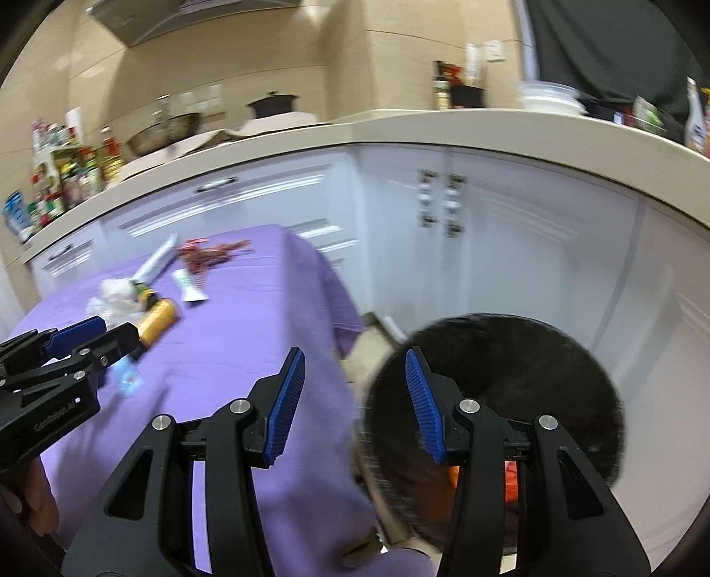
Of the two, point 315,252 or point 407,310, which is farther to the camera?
point 407,310

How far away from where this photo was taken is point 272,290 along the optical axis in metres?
0.273

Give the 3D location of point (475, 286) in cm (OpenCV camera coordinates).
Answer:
(22.2, -0.1, 47.8)

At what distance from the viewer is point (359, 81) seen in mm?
785

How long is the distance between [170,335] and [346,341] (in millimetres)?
497

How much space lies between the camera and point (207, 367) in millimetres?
180

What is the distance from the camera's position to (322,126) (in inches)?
26.16

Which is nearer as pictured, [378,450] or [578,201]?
[378,450]

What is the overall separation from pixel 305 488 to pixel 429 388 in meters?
0.091

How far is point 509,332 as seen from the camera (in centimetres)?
30.2

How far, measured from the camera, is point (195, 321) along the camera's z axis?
23.0cm

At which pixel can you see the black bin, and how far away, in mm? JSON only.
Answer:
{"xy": [533, 355], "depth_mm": 283}

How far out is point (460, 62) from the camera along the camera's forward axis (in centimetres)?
76.1

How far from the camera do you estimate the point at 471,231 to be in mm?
447

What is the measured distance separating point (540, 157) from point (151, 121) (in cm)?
142.1

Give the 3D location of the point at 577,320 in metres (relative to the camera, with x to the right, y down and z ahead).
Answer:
(0.302, 0.046, 0.282)

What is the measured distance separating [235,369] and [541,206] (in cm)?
39.3

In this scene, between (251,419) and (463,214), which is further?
(463,214)
